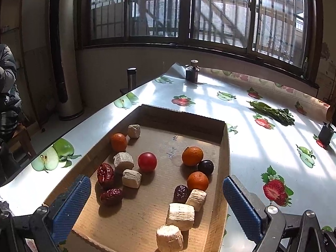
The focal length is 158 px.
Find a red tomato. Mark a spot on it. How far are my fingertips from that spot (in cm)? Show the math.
Where the fingertips would meet: pixel (157, 171), depth ≈ 13.1 cm
Red tomato: pixel (147, 161), depth ≈ 23.2 cm
Forward = object depth - fingertip depth = 23.2 - 13.1 = 10.1 cm
Right of the fingertips ≈ -1.4 cm
Down from the fingertips ≈ 1.3 cm
Total distance = sqrt(forward^2 + right^2 + down^2) = sqrt(10.1^2 + (-1.4)^2 + 1.3^2) = 10.3 cm
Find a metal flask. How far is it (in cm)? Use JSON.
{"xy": [131, 79], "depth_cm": 118.5}
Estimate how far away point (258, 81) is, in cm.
59.9
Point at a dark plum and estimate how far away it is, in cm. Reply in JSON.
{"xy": [206, 166], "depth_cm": 23.4}
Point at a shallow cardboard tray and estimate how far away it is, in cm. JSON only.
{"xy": [224, 162], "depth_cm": 23.8}
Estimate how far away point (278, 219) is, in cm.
5.1
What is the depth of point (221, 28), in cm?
112.6
